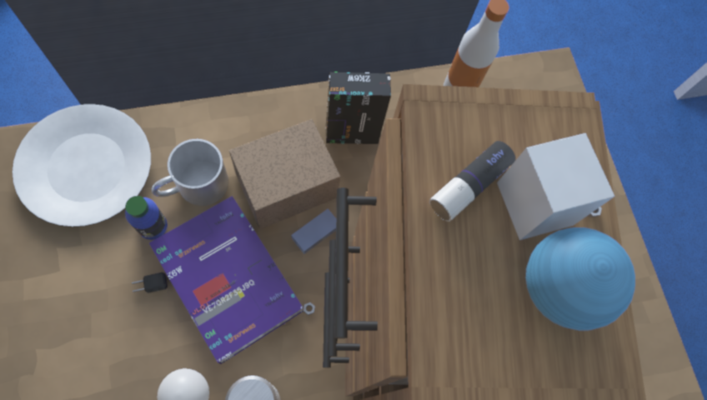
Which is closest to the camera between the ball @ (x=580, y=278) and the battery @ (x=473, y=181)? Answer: ball
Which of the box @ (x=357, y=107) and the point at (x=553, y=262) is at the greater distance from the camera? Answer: box @ (x=357, y=107)
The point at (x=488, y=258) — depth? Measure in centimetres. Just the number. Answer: 41.9
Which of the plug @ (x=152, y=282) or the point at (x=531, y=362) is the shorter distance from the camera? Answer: point at (x=531, y=362)
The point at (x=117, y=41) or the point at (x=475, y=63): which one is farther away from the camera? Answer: point at (x=117, y=41)
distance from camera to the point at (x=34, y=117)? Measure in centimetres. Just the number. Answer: 177.8
